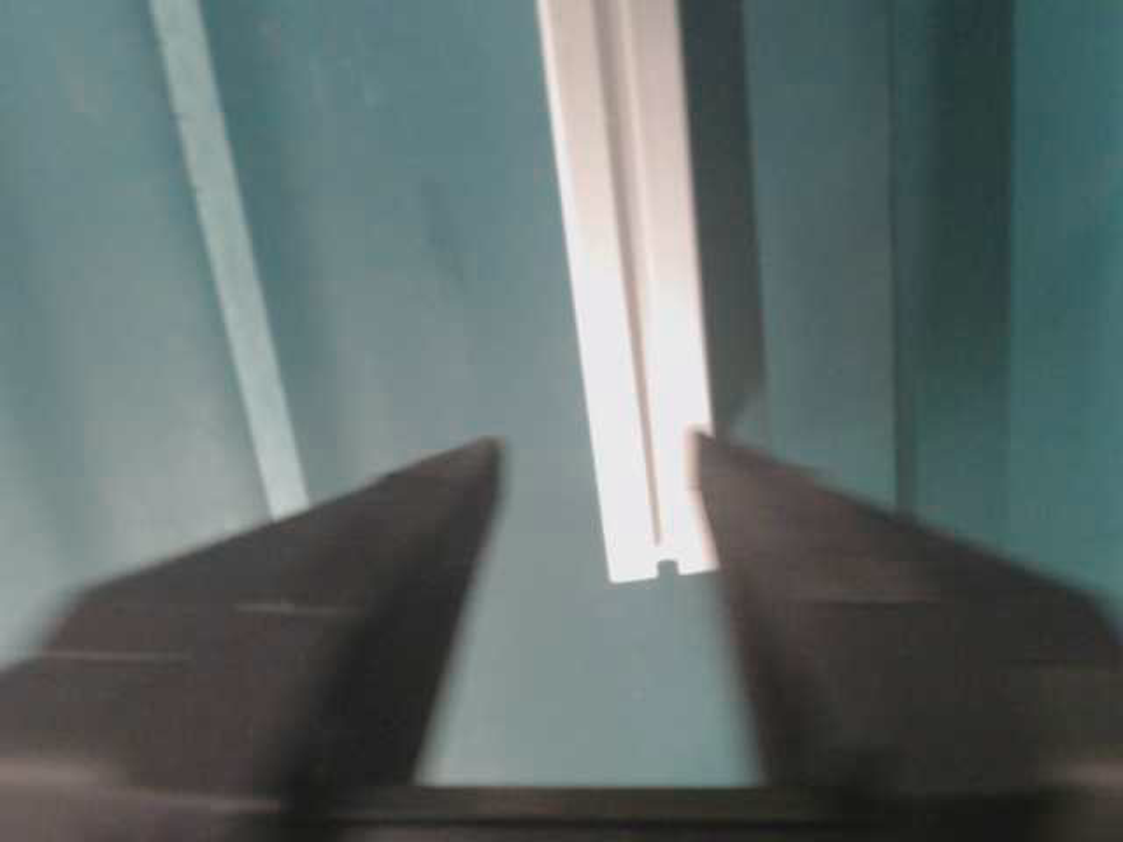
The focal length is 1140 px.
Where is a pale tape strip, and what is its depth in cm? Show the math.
Location: (230, 281)
Endpoints: (210, 259), (251, 250)
Span in the image = sqrt((251 - 210)^2 + (259 - 250)^2) = 42 px
True span: about 1.2 cm
Distance = focal length * true span / span in the image = 1140 * 1.2 / 42 = 32.6 cm
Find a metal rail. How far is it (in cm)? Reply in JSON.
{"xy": [627, 299], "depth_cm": 25.9}
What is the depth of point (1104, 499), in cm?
34.1
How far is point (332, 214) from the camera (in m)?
0.307
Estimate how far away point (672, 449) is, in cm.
27.7
